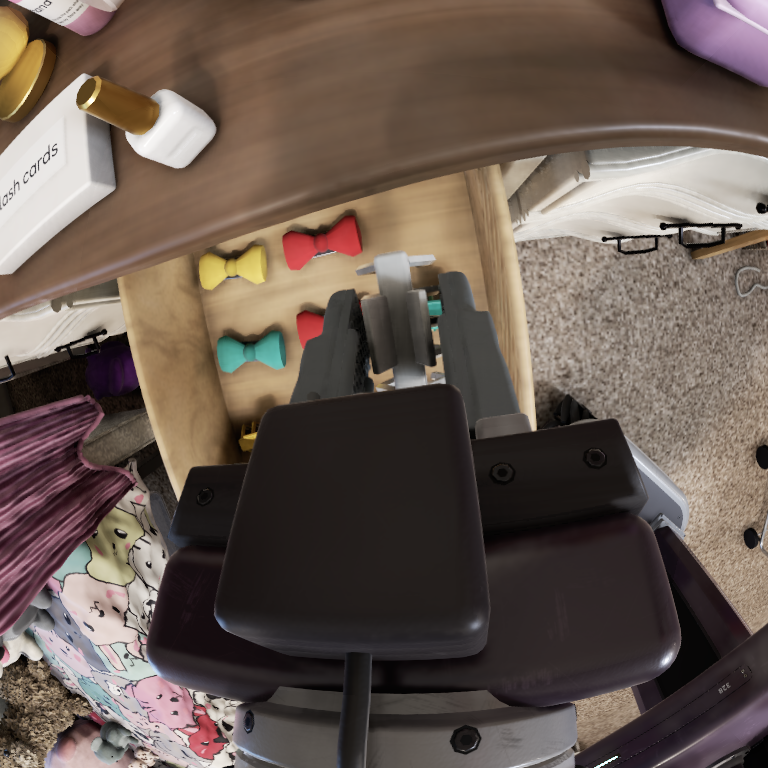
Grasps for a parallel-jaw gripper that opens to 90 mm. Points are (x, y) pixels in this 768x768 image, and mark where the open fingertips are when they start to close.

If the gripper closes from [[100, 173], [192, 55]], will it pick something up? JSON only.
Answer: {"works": true}

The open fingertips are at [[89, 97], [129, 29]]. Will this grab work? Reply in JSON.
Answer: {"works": false, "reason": "misses"}

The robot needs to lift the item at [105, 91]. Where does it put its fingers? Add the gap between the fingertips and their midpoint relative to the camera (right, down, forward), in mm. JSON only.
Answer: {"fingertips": [[124, 158], [170, 77]], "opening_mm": 34, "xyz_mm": [-85, -95, 101]}

